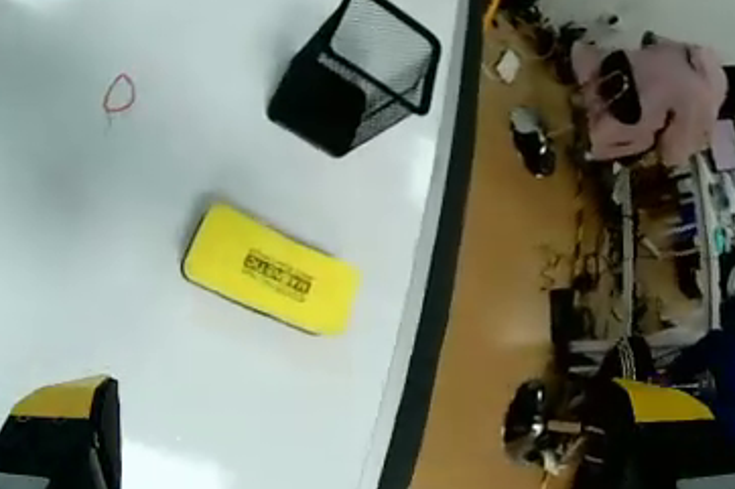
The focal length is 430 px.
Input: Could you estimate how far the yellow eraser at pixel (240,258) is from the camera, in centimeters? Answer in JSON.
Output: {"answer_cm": 25}
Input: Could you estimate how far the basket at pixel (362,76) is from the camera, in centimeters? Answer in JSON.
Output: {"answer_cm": 24}
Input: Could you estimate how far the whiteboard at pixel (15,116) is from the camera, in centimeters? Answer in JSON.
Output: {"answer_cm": 20}
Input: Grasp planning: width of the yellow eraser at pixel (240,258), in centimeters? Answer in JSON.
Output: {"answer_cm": 5}
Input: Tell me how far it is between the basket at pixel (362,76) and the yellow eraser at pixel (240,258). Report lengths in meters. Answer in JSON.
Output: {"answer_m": 0.13}
